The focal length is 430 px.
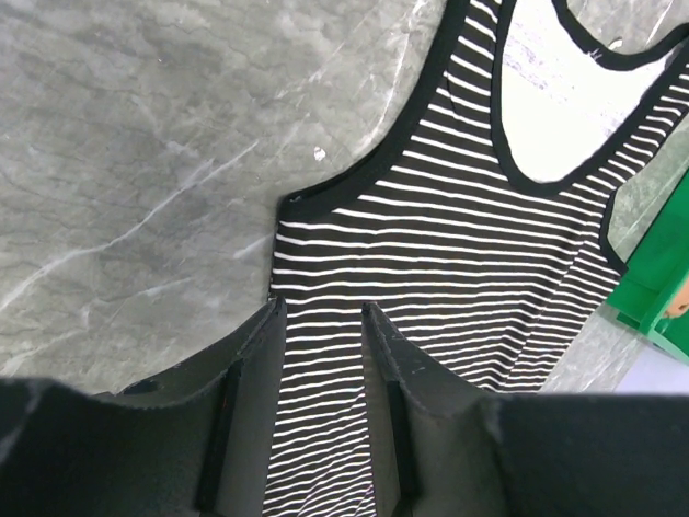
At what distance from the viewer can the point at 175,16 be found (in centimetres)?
15.6

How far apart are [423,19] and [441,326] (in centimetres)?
22.2

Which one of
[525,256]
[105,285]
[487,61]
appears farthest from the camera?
[525,256]

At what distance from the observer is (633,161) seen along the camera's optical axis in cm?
39.8

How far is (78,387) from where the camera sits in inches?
7.69

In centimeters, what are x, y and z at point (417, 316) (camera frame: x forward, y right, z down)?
(32.1, 5.5, 4.3)

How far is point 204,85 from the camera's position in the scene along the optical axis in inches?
6.75

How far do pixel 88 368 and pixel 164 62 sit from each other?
13.9cm

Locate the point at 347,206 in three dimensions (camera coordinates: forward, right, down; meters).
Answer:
(0.237, 0.002, -0.029)

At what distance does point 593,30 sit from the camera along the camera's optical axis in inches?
11.51

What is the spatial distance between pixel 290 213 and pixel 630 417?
195 mm

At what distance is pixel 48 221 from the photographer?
0.16 m

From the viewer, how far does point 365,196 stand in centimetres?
24.1

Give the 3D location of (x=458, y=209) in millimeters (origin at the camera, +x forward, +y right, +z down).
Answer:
(294, 78, -33)

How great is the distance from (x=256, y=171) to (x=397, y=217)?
98 millimetres

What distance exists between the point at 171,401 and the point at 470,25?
0.798ft

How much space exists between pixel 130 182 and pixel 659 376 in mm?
886

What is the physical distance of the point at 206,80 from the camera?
0.17m

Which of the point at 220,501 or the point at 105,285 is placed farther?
the point at 105,285

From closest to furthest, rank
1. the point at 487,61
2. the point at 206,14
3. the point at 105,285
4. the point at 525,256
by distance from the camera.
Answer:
the point at 206,14
the point at 105,285
the point at 487,61
the point at 525,256

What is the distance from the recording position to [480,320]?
375 mm

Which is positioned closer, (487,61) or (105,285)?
(105,285)

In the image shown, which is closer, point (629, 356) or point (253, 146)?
point (253, 146)
